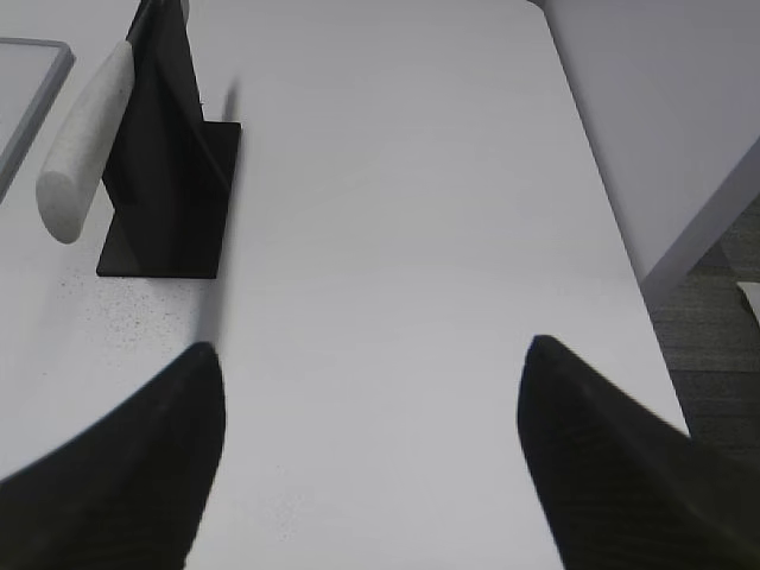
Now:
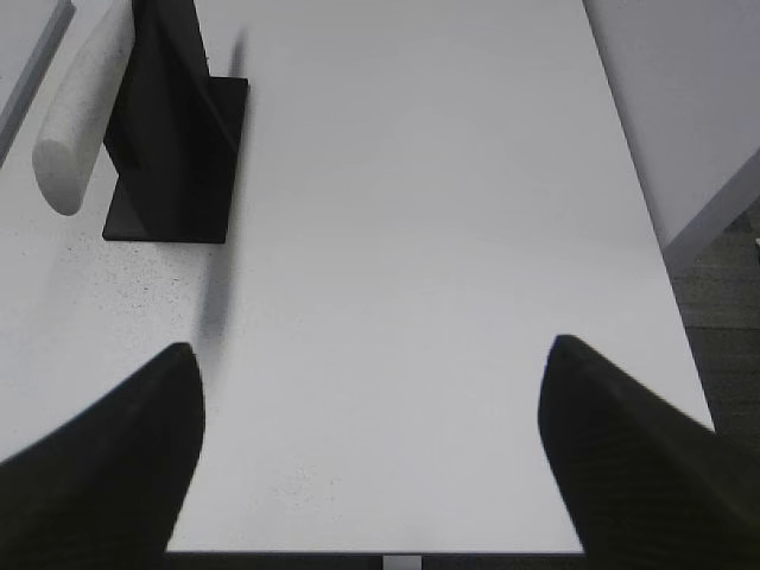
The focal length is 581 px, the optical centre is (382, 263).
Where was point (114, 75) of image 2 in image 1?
[115, 114]
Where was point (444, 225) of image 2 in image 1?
[430, 259]
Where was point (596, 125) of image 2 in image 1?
[573, 166]
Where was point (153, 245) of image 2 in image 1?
[146, 280]
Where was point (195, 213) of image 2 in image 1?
[187, 249]
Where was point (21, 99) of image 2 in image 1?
[21, 143]
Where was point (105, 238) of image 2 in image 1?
[98, 274]
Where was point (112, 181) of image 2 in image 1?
[107, 219]
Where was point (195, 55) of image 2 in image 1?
[190, 98]
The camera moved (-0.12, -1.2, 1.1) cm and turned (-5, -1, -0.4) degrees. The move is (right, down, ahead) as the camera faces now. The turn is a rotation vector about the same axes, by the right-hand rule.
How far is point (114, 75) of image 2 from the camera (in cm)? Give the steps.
Same point in image 1: (115, 114)
Lens distortion: small
Corrected for the turn = (115, 114) rotated by (5, 1, 0.4) degrees = (121, 58)
Disparity in y = 58 - 75 = -17 px
Pixels from centre = 58 - 263 = -205 px
Depth = (focal length × move down - pixels from centre × move ahead) / disparity = (581 × (-1.2) - (-205) × 1.1) / (-17) = (-697.2 - (-225.5)) / (-17) = -471.7 / (-17) = 27.7 cm
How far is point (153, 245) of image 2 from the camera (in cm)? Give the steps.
Same point in image 1: (146, 280)
Lens distortion: small
Corrected for the turn = (146, 280) rotated by (5, 1, 0.4) degrees = (157, 228)
Disparity in y = 228 - 245 = -17 px
Pixels from centre = 228 - 263 = -35 px
Depth = (focal length × move down - pixels from centre × move ahead) / disparity = (581 × (-1.2) - (-35) × 1.1) / (-17) = (-697.2 - (-38.5)) / (-17) = -658.7 / (-17) = 38.7 cm
